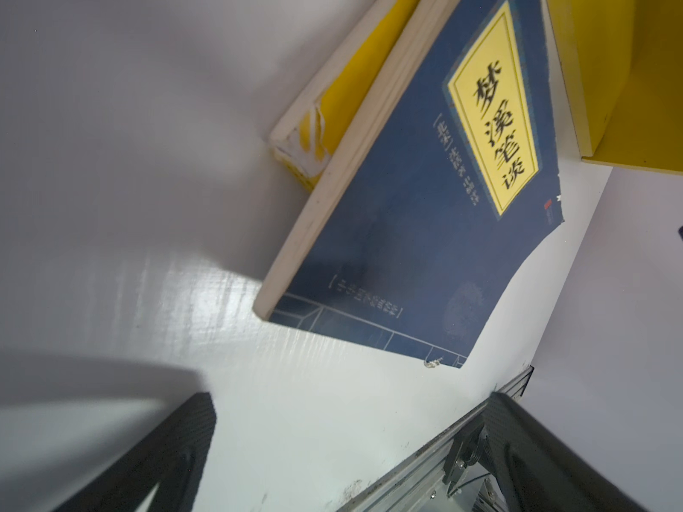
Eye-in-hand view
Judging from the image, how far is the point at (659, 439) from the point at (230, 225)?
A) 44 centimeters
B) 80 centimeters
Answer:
B
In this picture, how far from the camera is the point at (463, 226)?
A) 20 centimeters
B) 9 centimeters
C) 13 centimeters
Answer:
C
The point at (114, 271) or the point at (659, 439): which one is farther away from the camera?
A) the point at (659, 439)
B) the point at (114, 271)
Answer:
A
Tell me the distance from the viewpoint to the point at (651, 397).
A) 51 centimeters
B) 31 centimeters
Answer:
A
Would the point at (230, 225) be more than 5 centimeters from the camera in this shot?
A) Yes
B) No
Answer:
A
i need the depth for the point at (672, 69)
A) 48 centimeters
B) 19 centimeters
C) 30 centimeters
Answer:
C
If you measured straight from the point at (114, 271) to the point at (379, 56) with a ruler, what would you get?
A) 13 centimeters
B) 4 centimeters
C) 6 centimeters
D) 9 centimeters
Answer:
D
